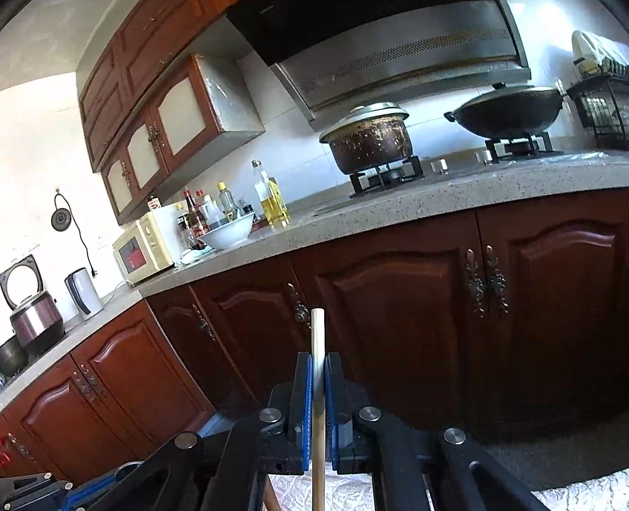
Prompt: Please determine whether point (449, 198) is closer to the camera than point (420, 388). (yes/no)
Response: yes

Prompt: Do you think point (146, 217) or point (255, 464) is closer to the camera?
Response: point (255, 464)

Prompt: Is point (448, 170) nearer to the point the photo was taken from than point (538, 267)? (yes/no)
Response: no

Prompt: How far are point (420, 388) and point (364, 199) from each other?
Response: 46.6cm

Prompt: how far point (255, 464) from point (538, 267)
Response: 53.3cm

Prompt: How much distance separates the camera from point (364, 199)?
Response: 54.8cm

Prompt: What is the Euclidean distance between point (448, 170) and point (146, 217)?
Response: 119.4cm

